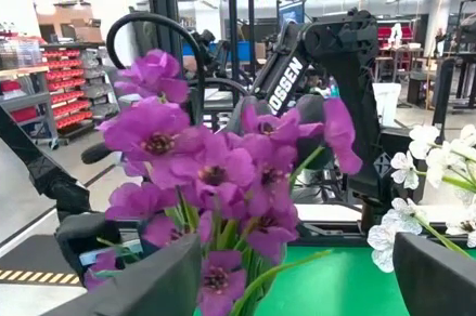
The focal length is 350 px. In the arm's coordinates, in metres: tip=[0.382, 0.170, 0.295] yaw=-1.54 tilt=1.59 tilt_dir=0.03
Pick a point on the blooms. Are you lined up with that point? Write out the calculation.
Blooms: at (203, 178)
Spot straight below the gripper: below the picture
Offset right in the picture ≈ -0.034 m
Offset up in the picture ≈ 0.053 m
Picture right, in the arm's axes = (cos(yaw), sin(yaw)) = (cos(-1.54), sin(-1.54)) = (0.031, -1.000)
Picture up, in the arm's axes = (-sin(yaw), cos(yaw)) = (1.000, 0.031)
Move = offset right × picture right + offset up × picture up = -0.034 × (0.031, -1.000) + 0.053 × (1.000, 0.031) = (0.052, 0.036) m
Target = tip + move = (0.382, 0.170) + (0.052, 0.036) = (0.434, 0.206) m
Distance to move = √(0.052² + 0.036²) = 0.063 m
Lined up (within 0.02 m)? 0.063 ≥ 0.02, so no
